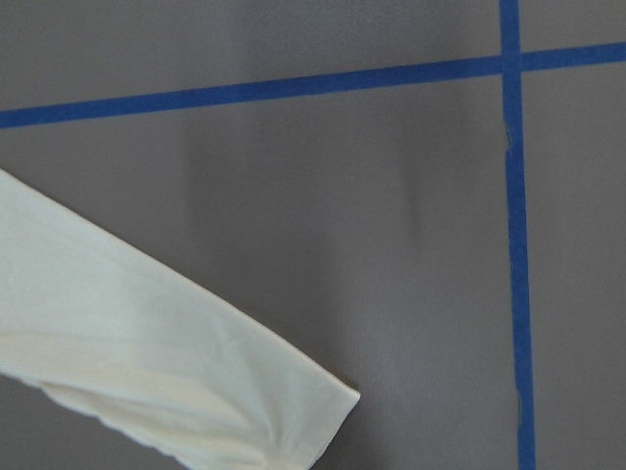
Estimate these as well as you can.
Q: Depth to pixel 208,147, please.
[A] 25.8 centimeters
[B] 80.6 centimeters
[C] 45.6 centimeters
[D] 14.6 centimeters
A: A
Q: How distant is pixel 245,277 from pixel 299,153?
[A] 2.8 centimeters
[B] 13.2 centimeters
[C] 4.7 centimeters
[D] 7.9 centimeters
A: D
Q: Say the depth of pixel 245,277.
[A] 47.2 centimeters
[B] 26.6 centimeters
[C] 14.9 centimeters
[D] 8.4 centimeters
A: B
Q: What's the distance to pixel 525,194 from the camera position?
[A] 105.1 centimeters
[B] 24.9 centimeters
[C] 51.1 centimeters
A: B
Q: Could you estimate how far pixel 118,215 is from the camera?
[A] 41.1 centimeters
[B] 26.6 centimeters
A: B
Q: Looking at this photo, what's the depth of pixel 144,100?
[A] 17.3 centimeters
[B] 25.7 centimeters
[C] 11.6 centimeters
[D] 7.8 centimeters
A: B
